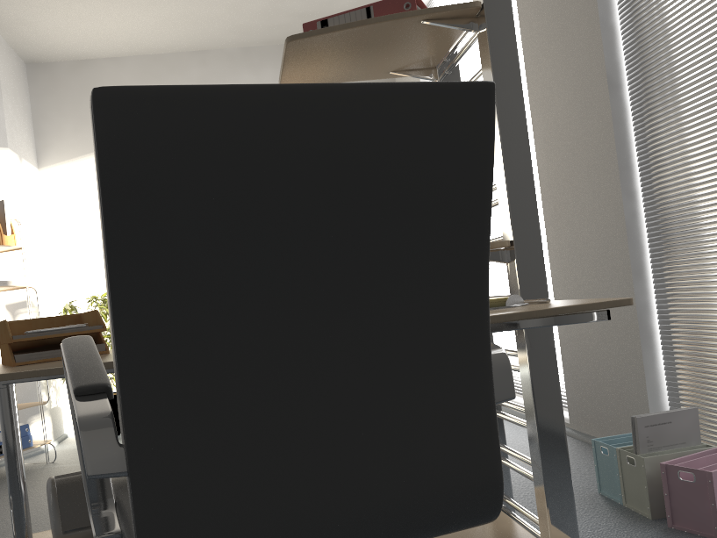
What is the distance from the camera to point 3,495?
13.1 feet

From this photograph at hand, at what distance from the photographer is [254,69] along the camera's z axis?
6530 millimetres

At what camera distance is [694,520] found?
2.24m

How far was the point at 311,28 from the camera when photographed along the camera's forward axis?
2097mm

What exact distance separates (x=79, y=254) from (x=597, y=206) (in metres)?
4.38

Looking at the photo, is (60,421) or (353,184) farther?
(60,421)

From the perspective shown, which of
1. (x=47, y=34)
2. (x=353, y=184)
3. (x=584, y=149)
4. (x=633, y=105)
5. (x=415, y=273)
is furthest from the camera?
(x=47, y=34)

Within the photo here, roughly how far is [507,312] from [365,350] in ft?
1.87

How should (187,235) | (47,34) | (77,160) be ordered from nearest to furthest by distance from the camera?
(187,235), (47,34), (77,160)

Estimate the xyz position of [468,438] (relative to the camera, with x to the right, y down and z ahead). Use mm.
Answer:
(146, 226, 1033)

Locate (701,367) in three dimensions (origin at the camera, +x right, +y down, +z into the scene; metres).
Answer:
(1.23, 0.35, 2.80)

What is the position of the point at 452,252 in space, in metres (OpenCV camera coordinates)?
(0.12, -0.02, 1.01)

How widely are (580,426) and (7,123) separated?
171 inches

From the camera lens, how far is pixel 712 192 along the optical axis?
8.63ft

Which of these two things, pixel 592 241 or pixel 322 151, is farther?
pixel 592 241

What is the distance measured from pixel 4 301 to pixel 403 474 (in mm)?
4866

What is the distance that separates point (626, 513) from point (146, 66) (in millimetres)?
5288

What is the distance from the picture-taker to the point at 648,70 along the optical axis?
2.93 m

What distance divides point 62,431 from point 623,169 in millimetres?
4677

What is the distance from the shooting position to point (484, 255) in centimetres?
103

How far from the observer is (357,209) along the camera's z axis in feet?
3.08

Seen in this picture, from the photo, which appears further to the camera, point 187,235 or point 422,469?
point 422,469

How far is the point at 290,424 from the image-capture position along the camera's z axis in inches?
37.0
